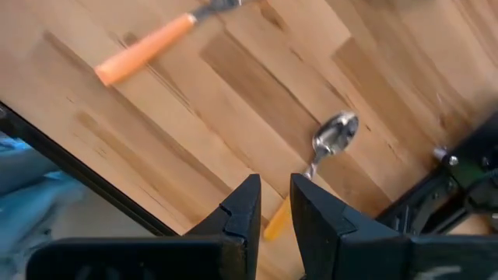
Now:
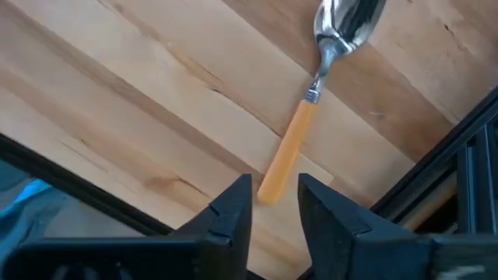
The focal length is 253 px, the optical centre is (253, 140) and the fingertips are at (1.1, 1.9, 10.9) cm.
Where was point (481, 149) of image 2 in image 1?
[403, 221]
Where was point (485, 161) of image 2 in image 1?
[403, 228]
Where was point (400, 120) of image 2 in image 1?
[360, 196]
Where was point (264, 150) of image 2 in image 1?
[272, 205]
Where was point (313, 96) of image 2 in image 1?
[308, 177]
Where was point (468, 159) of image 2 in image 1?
[396, 225]
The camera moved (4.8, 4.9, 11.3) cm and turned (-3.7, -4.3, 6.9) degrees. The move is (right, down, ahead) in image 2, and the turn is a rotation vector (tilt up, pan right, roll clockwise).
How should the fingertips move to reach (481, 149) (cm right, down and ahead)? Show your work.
Match in image 1: (403, 221)
Lens distortion: small
Without the rotation = (403, 221) rotated by (3.7, 4.3, -6.9) degrees = (435, 187)
Disparity in x = 435 - 481 = -46 px
Pixels from centre = 435 - 253 = 182 px
Depth = (focal length · move right - pixels from centre · move ahead) / disparity = (253 · 4.8 - 182 · 11.3) / (-46) = (1214.4 - 2056.6) / (-46) = -842.2 / (-46) = 18.3 cm
Right of the camera = (x - centre x) · depth / focal length = (481 - 253) · 18.3 / 253 = 16.5 cm
Down from the camera = (y - centre y) · depth / focal length = (149 - 140) · 18.3 / 253 = 0.7 cm
From the fingertips = (right, down, depth) - fingertips = (16.5, 0.7, 18.3) - (1.1, 1.9, 10.9) = (15.4, -1.2, 7.4) cm
Between the fingers? no
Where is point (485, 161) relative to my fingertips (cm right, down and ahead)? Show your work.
Match in image 1: (403, 228)
Lens distortion: small
Without the rotation = (403, 228) rotated by (3.7, 4.3, -6.9) degrees = (436, 194)
Disparity in x = 436 - 485 = -49 px
Pixels from centre = 436 - 253 = 183 px
Depth = (focal length · move right - pixels from centre · move ahead) / disparity = (253 · 4.8 - 183 · 11.3) / (-49) = (1214.4 - 2067.9) / (-49) = -853.5 / (-49) = 17.4 cm
Right of the camera ≈ 16.1 cm
Down from the camera ≈ 1.4 cm
From the fingertips = (right, down, depth) - fingertips = (16.1, 1.4, 17.4) - (1.1, 1.9, 10.9) = (15.0, -0.5, 6.5) cm
Between the fingers? no
